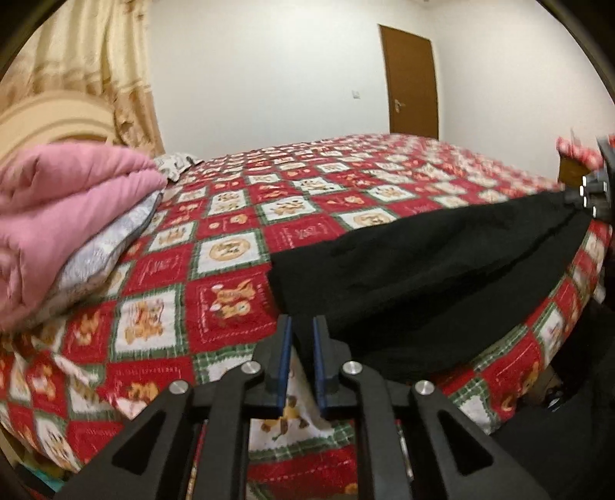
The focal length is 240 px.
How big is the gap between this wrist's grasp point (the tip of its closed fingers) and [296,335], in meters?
0.020

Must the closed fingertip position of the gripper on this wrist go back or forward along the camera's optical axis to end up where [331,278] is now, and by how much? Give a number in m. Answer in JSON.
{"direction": "forward", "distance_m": 0.049}

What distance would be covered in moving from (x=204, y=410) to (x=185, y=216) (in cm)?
43.8

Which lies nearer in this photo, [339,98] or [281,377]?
[281,377]

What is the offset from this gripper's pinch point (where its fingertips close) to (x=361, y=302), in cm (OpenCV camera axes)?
(4.1, -0.8, 2.4)

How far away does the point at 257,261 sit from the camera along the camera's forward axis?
255 millimetres

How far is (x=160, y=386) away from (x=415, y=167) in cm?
78.8

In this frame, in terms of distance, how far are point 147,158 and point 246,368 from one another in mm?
649

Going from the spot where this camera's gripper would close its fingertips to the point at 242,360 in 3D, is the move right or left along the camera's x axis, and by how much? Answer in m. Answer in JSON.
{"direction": "left", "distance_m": 0.043}

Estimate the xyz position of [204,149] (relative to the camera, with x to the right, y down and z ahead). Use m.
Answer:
(-0.943, -1.106, 1.974)

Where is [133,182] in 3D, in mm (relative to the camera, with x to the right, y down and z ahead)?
(-353, -169, 382)

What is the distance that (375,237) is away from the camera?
21.0 cm

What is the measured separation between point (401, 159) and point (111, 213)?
33.51 inches

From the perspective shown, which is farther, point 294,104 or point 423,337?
point 294,104

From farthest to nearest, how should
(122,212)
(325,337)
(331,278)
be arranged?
1. (122,212)
2. (331,278)
3. (325,337)

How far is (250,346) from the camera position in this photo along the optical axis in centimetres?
16.8

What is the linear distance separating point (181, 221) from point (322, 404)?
42.1cm

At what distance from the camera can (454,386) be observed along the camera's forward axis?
11.7 cm

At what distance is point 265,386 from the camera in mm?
71

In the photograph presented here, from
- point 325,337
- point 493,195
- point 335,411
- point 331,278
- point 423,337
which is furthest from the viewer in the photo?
point 493,195

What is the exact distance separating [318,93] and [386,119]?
3.011 ft

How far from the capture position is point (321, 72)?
73.52 inches

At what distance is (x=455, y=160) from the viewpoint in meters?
0.692

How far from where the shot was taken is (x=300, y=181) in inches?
20.81

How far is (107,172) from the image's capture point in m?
0.296

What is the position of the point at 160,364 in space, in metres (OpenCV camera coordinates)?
(-0.114, 0.084, 0.155)

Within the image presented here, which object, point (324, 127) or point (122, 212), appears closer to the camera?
point (122, 212)
